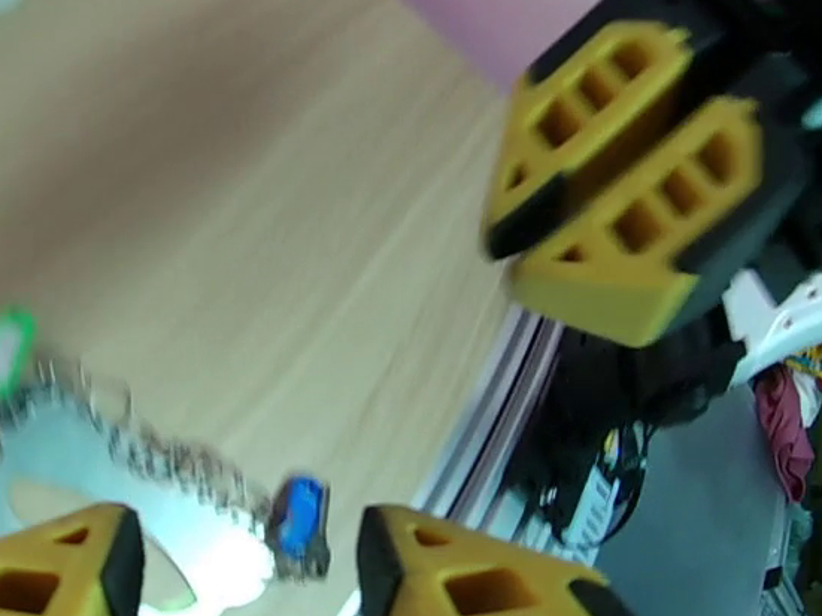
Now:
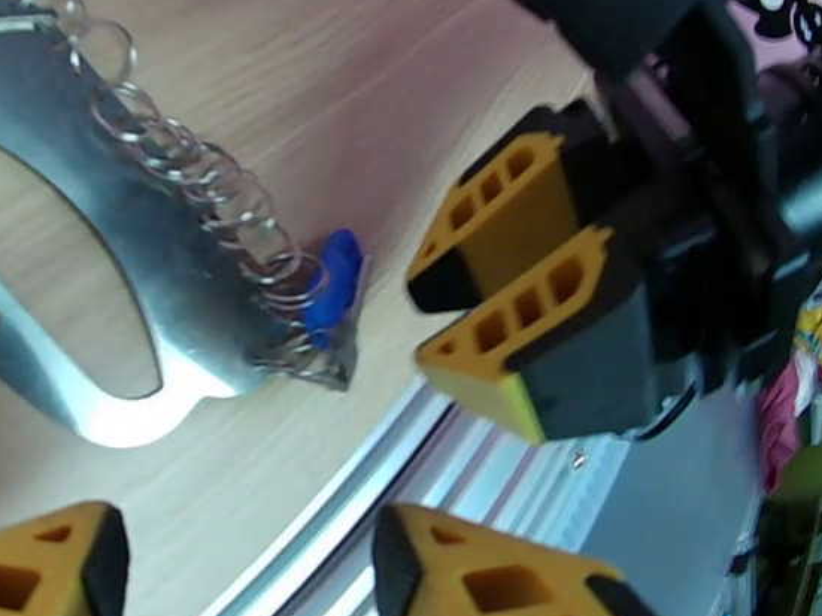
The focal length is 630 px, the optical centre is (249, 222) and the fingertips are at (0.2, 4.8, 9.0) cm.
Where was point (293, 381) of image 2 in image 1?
[286, 583]
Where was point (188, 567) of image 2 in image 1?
out of view
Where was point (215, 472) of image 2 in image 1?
out of view
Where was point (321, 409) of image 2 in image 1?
[309, 595]
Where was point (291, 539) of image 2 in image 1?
out of view
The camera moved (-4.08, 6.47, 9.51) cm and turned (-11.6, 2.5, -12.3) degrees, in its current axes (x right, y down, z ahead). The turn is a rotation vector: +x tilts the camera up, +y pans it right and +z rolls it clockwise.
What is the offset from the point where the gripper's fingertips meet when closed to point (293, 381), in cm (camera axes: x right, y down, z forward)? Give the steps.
Match in image 1: (286, 583)
Lens distortion: too large to triangulate
Depth by eye ≈ 20.2 cm
Right of the camera = (x - centre x) · depth / focal length = (293 - 249) · 20.2 / 630 = 1.4 cm
Down from the camera = (y - centre y) · depth / focal length = (381 - 222) · 20.2 / 630 = 5.1 cm
From the fingertips = (right, down, depth) - fingertips = (1.4, 5.1, 20.2) - (0.2, 4.8, 9.0) = (1.2, 0.3, 11.2) cm
Would closing now pinch that exact spot? no
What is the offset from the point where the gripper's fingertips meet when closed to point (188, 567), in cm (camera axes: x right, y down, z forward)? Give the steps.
Match in image 1: out of view, so can't triangulate
Depth by eye ≈ 16.9 cm
Right of the camera ≈ -1.9 cm
Down from the camera ≈ 10.5 cm
From the fingertips = (right, down, depth) - fingertips = (-1.9, 10.5, 16.9) - (0.2, 4.8, 9.0) = (-2.1, 5.7, 7.9) cm
Would closing now pinch that exact spot? no
